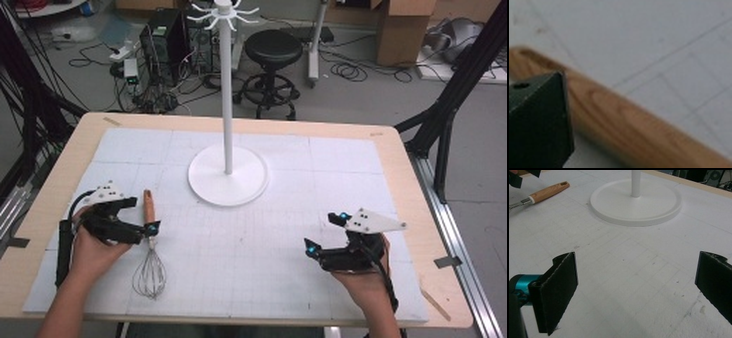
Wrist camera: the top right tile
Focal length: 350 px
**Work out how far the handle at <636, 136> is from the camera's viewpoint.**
4.9 in or so.

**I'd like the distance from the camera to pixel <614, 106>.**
Its depth is about 5.2 in.

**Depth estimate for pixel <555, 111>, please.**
I'd say 3.6 in.

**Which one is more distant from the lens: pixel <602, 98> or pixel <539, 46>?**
Pixel <539, 46>, it's more distant.

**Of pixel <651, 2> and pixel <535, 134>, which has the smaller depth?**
Pixel <535, 134> is the nearer one.

